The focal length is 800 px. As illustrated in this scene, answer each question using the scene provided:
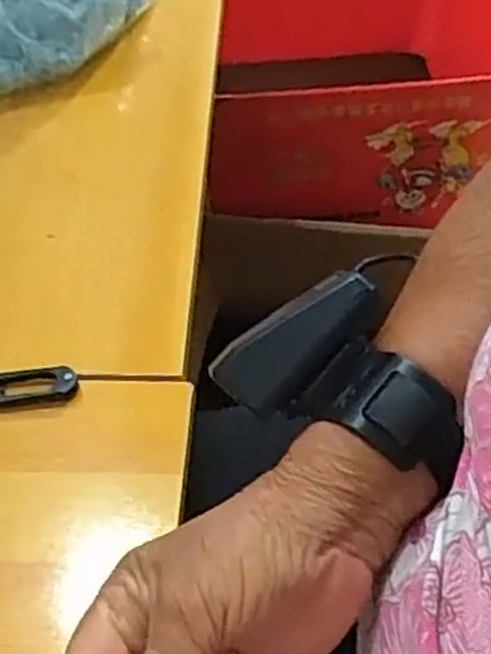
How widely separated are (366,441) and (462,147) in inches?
26.71

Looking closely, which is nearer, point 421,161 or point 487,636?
point 487,636

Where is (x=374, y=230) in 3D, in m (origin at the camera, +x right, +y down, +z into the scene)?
(0.147, -0.109, 0.901)

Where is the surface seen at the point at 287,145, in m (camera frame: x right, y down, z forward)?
(0.046, -0.195, 0.873)

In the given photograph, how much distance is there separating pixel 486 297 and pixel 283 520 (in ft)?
0.368

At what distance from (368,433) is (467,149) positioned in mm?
682

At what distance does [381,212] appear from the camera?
958mm

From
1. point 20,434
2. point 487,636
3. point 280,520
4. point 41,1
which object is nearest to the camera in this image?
point 487,636

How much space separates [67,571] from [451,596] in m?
0.187

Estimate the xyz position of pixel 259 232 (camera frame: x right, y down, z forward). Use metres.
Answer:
(0.016, -0.102, 0.880)

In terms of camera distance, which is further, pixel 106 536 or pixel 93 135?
pixel 93 135

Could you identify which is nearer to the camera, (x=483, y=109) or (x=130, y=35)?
(x=130, y=35)

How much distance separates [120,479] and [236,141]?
541 millimetres

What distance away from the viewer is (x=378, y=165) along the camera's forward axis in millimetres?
903

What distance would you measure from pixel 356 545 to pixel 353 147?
65.3 centimetres

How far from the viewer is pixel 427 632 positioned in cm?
26.1

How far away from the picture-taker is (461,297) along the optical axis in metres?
0.301

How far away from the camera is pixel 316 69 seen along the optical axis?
114.6cm

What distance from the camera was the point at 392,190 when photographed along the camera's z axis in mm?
935

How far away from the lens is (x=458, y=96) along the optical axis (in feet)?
2.763

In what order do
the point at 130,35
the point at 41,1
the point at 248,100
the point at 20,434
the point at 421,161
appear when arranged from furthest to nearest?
the point at 421,161
the point at 248,100
the point at 130,35
the point at 41,1
the point at 20,434

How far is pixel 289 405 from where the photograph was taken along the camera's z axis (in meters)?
0.311

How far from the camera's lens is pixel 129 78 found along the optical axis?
0.605 m
